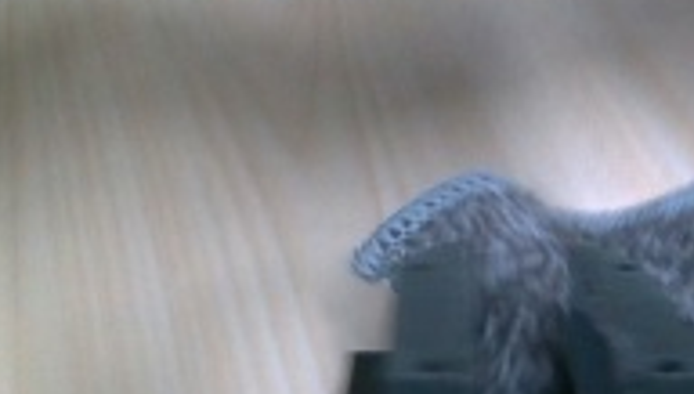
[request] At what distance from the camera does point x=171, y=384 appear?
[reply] 13.8 cm
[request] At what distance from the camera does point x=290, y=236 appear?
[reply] 15.3 cm
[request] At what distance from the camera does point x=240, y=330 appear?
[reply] 14.2 cm
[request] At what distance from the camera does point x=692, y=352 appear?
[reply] 7.3 cm
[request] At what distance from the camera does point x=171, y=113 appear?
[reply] 17.9 cm
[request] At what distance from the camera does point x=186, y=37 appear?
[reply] 19.3 cm
